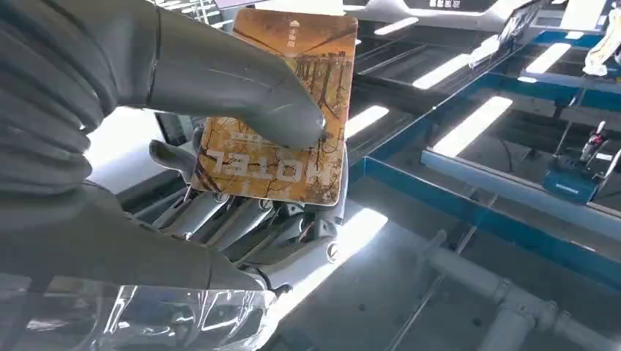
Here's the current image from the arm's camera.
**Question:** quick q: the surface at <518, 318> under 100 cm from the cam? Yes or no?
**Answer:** No.

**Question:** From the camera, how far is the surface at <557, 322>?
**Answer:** 198.0 cm.

